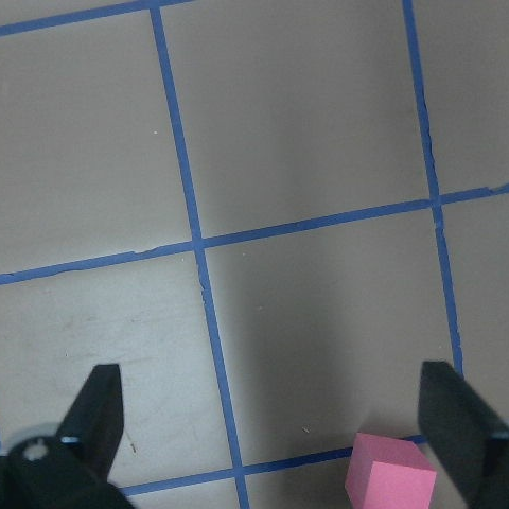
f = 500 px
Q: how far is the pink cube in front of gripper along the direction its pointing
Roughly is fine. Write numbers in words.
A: Twenty-five centimetres.
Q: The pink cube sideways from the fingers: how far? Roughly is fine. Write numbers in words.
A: Thirteen centimetres right.
